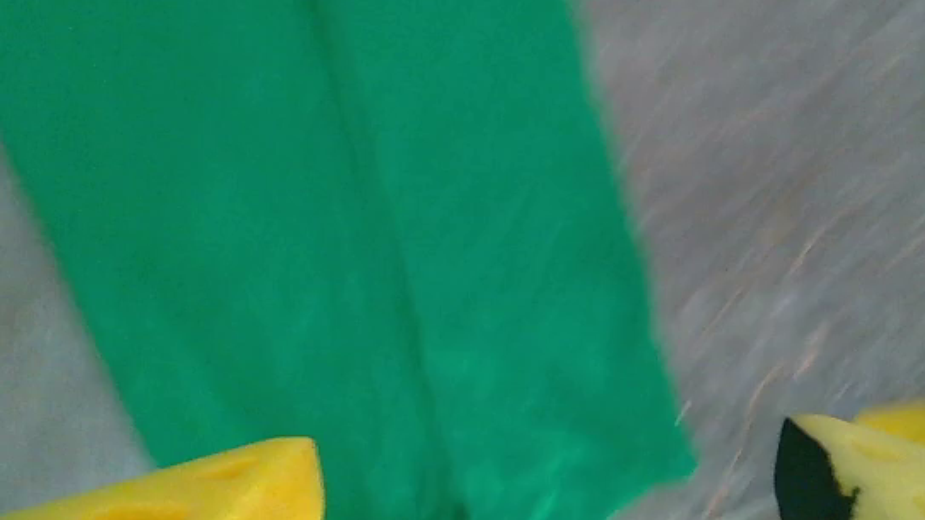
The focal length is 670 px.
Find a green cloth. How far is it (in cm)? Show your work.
Location: (304, 142)
Edges: (58, 254), (590, 106)
Size in the image = √((590 - 58)² + (254 - 106)²) = 552 px
True size ≈ 22.9 cm
Depth = focal length · true size / size in the image = 670 · 22.9 / 552 = 27.8 cm
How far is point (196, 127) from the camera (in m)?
0.250
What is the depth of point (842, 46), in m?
0.425
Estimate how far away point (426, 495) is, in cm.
30.4
